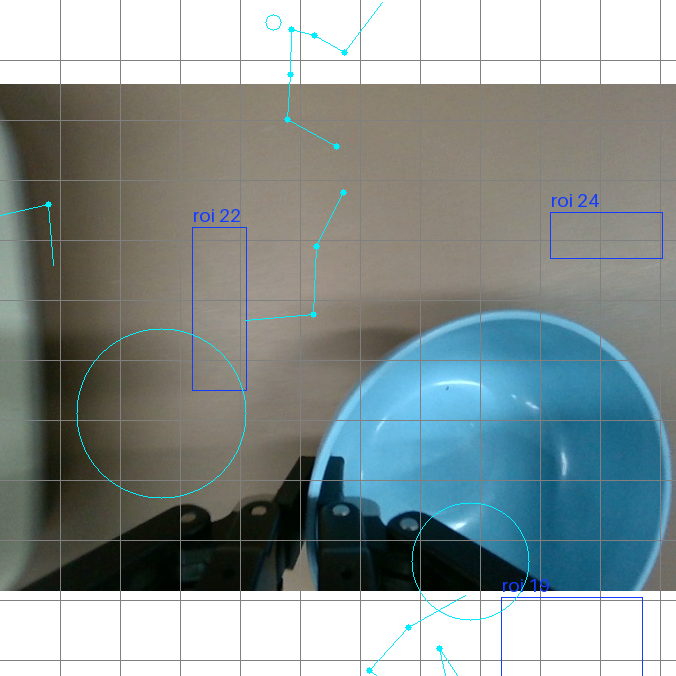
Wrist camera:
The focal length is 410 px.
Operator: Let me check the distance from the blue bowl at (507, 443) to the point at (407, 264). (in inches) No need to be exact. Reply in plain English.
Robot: Measured point to point, the blue bowl at (507, 443) and the point at (407, 264) are 4 inches apart.
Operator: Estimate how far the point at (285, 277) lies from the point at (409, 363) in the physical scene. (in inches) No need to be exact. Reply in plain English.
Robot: The point at (285, 277) lies at a distance from the point at (409, 363) of about 3 inches.
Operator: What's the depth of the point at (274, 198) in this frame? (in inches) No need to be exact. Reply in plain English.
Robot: The picture puts the point at (274, 198) at a depth of 7 inches.
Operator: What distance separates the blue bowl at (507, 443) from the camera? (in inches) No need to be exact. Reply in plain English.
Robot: The camera sees the blue bowl at (507, 443) at a depth of 7 inches.
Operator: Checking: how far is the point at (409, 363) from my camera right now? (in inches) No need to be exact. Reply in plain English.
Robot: Measured from the camera, the point at (409, 363) is 6 inches away.
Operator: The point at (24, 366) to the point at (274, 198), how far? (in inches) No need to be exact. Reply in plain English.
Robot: In the real scene, the point at (24, 366) and the point at (274, 198) are separated by 5 inches, point to point.
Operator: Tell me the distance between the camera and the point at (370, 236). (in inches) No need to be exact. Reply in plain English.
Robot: From the viewpoint of this photo, the point at (370, 236) is 7 inches away.
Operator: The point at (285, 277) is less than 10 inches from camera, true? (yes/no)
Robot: yes
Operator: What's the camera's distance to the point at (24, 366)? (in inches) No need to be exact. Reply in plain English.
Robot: The point at (24, 366) has a depth from the camera of 7 inches.
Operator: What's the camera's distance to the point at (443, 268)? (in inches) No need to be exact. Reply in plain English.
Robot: From the viewpoint of this photo, the point at (443, 268) is 7 inches away.
